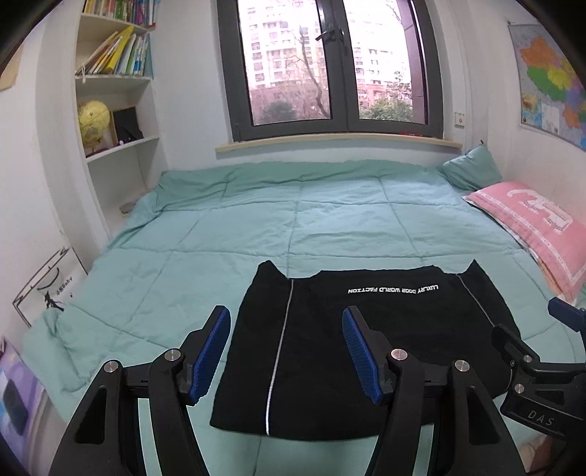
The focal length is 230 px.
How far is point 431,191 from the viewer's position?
88.0 centimetres

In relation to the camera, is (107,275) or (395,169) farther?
(395,169)

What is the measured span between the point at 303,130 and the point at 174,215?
78.6 centimetres

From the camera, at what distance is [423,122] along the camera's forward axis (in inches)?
40.24

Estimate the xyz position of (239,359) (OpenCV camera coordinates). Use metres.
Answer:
(-0.085, 0.187, 0.355)

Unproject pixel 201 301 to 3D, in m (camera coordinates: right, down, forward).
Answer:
(-0.207, 0.120, 0.507)

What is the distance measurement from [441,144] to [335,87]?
657 millimetres

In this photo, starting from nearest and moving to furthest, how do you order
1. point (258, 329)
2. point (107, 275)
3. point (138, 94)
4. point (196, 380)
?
point (196, 380) → point (258, 329) → point (107, 275) → point (138, 94)

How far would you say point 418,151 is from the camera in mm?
1002

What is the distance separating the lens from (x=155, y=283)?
1.849ft

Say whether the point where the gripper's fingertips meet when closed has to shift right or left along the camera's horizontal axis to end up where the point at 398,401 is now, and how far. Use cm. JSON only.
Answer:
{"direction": "right", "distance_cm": 3.4}

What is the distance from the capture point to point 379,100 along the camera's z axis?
3.229 ft

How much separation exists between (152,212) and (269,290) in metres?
0.74

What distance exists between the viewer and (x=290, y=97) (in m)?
1.02

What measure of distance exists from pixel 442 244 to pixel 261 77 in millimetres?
1166

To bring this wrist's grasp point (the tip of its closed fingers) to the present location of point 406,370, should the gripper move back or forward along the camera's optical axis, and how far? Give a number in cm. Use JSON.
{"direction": "back", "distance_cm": 6.5}

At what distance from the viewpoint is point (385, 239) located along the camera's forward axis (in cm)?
64.9

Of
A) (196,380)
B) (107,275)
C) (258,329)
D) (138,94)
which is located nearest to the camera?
(196,380)

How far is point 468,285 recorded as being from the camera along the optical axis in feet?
1.38

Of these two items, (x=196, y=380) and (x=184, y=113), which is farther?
(x=184, y=113)

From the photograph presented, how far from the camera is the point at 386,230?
0.69 m

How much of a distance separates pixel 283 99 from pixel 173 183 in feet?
2.44

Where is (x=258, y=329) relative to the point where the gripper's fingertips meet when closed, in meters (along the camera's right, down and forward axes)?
(-0.056, 0.110, 0.273)

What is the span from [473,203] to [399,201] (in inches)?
15.45

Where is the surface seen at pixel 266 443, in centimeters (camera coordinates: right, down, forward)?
(-3.3, 28.4, 24.6)

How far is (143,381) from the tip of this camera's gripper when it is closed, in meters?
0.09
